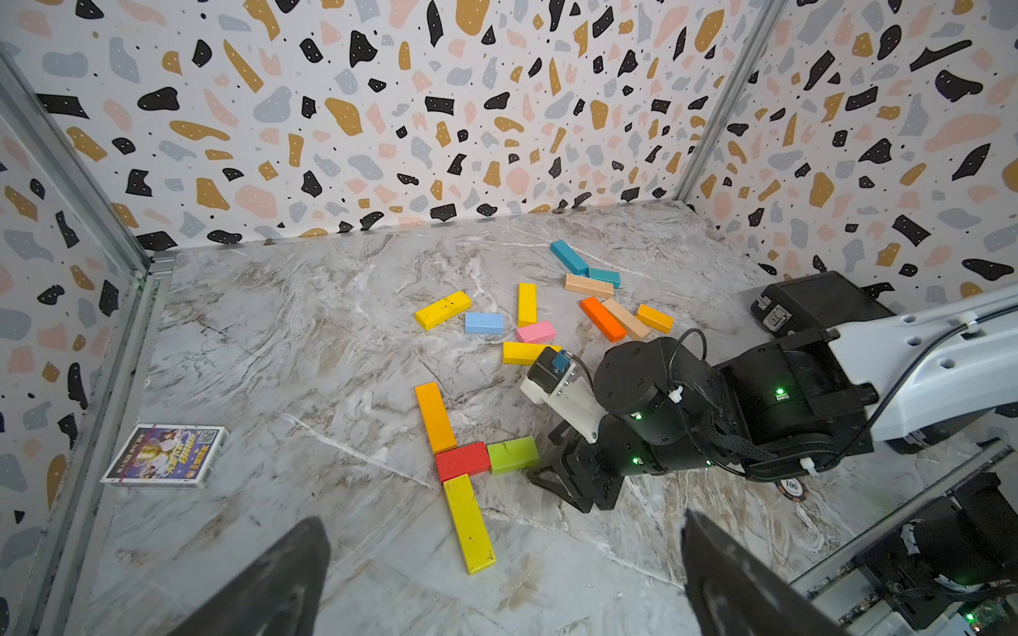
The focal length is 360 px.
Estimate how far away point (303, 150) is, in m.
0.58
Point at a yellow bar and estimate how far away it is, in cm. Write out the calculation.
Location: (429, 398)
Opposite edges: (425, 384), (445, 450)
Span in the image = sqrt((445 - 425)^2 + (450 - 384)^2) = 69 px
Physical span ≈ 8.6 cm
Depth = focal length * physical span / span in the image = 360 * 8.6 / 69 = 44.9 cm
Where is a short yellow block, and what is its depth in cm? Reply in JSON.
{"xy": [517, 352], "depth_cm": 52.4}
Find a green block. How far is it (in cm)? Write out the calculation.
Location: (514, 453)
Opposite edges: (490, 459), (537, 450)
Span in the image = sqrt((537 - 490)^2 + (459 - 450)^2) = 48 px
Physical span ≈ 5.8 cm
Depth = focal length * physical span / span in the image = 360 * 5.8 / 48 = 43.5 cm
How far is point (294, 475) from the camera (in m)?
0.40
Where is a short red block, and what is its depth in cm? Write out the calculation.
Location: (468, 460)
Opposite edges: (437, 468), (488, 455)
Span in the image = sqrt((488 - 437)^2 + (468 - 455)^2) = 53 px
Physical span ≈ 6.0 cm
Depth = focal length * physical span / span in the image = 360 * 6.0 / 53 = 40.8 cm
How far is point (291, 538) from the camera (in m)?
0.09
